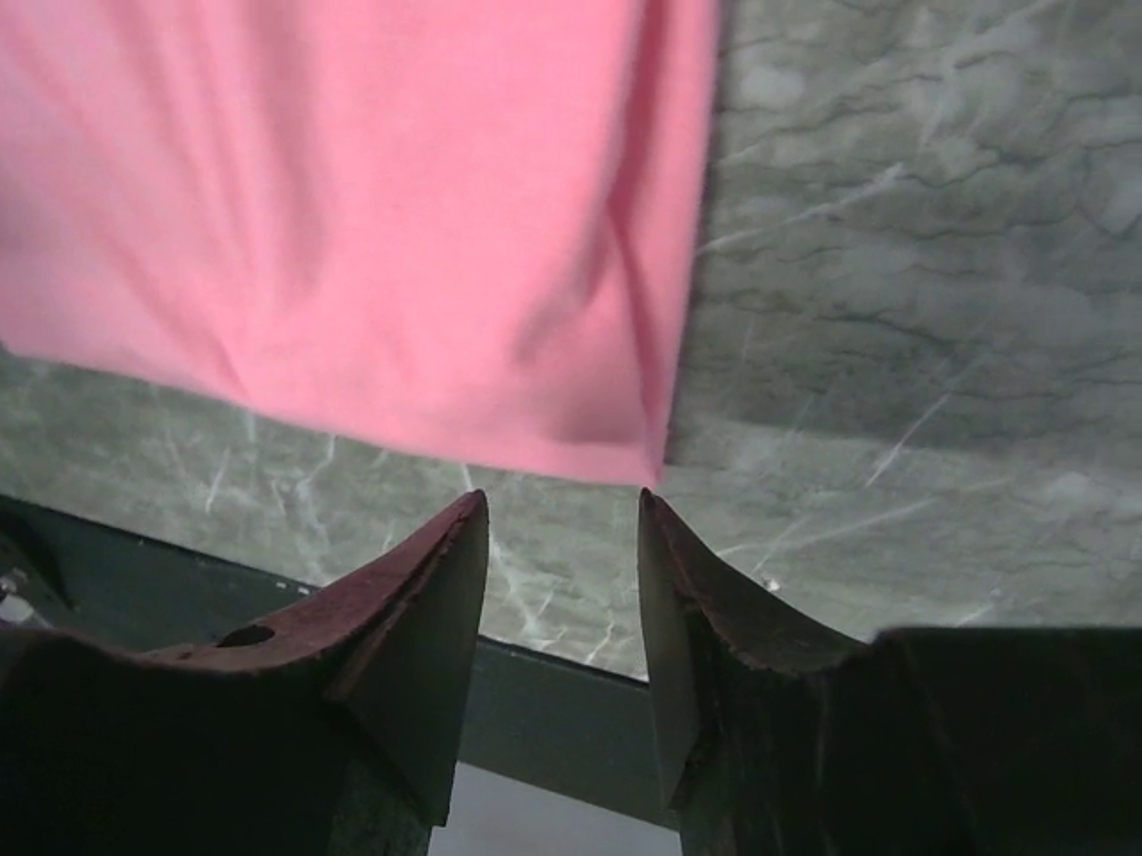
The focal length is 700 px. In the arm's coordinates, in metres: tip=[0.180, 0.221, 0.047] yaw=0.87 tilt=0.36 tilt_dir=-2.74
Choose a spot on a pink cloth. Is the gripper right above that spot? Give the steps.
Pink cloth: at (395, 223)
Spot straight below the gripper: (592, 446)
Gap right in the picture ≈ -0.045 m
Gap up in the picture ≈ 0.047 m
Picture right, in the arm's axes = (cos(yaw), sin(yaw)) = (cos(0.87), sin(0.87)) = (0.645, 0.764)
Picture up, in the arm's axes = (-sin(yaw), cos(yaw)) = (-0.764, 0.645)
Move = gap right · picture right + gap up · picture up = -0.045 · (0.645, 0.764) + 0.047 · (-0.764, 0.645) = (-0.065, -0.004) m
Goal = tip + move = (0.180, 0.221) + (-0.065, -0.004) = (0.115, 0.217) m
Distance to move = √((-0.065)² + (-0.004)²) = 0.065 m
Lined up (within 0.02 m)? 0.065 ≥ 0.02, so no
